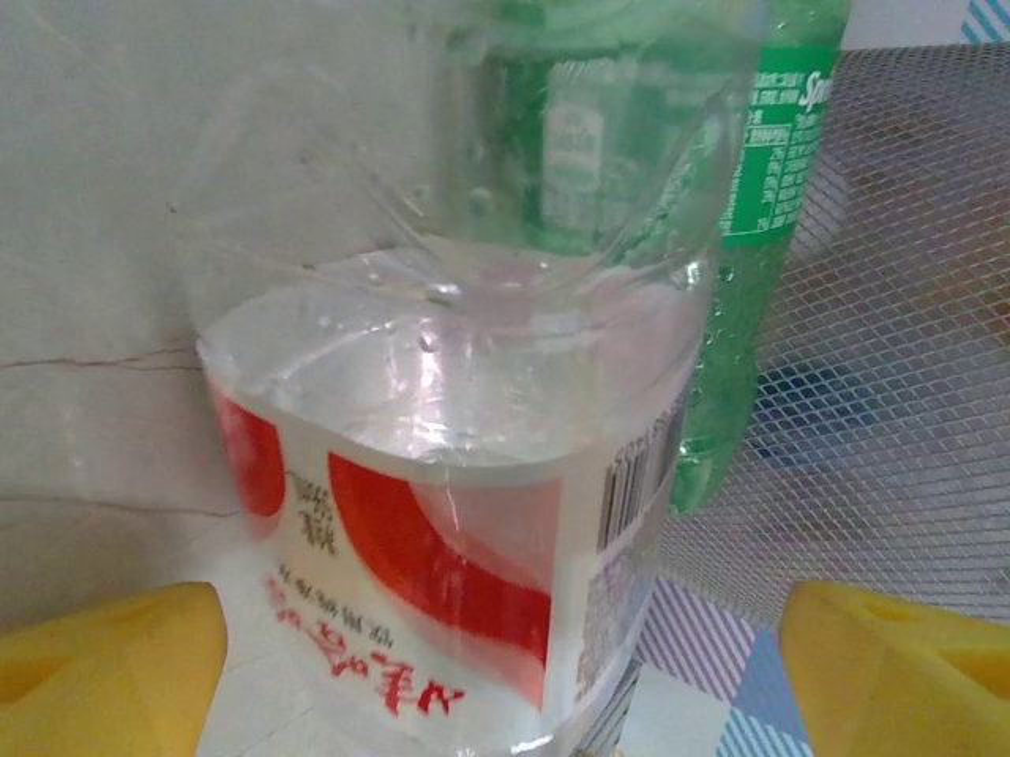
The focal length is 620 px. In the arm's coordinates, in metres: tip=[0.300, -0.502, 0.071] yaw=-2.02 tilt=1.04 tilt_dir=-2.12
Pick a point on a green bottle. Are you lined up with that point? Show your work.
Green bottle: pixel (774, 190)
Where the gripper would land if lowered vertically: (501, 614)
Offset right in the image ≈ 0.062 m
Offset up in the image ≈ 0.051 m
Image right, in the arm's axes = (cos(yaw), sin(yaw)) = (cos(-2.02), sin(-2.02)) = (-0.434, -0.901)
Image up, in the arm's axes = (-sin(yaw), cos(yaw)) = (0.901, -0.434)
Move = offset right × image right + offset up × image up = 0.062 × (-0.434, -0.901) + 0.051 × (0.901, -0.434) = (0.019, -0.078) m
Target = tip + move = (0.300, -0.502) + (0.019, -0.078) = (0.319, -0.580) m
Length of the move = √(0.019² + (-0.078)²) = 0.080 m
Lined up (within 0.02 m)? 0.080 ≥ 0.02, so no
